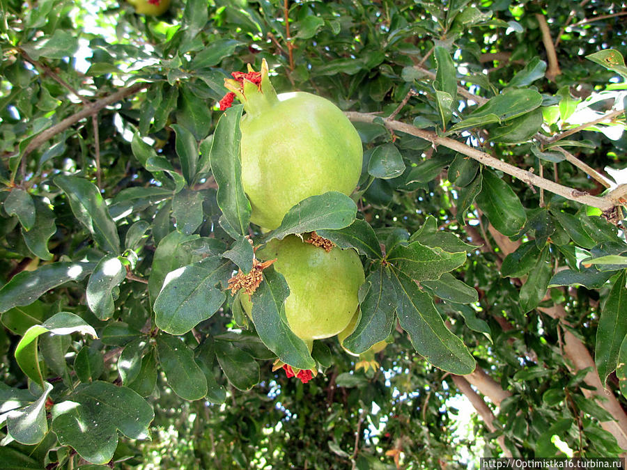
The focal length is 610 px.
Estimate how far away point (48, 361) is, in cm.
40.3
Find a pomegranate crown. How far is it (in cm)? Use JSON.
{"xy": [250, 90], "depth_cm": 35.9}
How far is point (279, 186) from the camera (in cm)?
33.3
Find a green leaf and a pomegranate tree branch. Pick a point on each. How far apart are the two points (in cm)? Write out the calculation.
Green leaf: at (230, 173), depth ≈ 33.1 cm
Pomegranate tree branch: at (491, 161), depth ≈ 38.2 cm
Gap in the image plane ≈ 15.7 cm
Depth gap = 38.2 - 33.1 = 5.1 cm
Distance = √(gap in the image plane² + depth gap²) = √(15.7² + 5.1²) = 16.5 cm
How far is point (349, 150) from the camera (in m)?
0.347
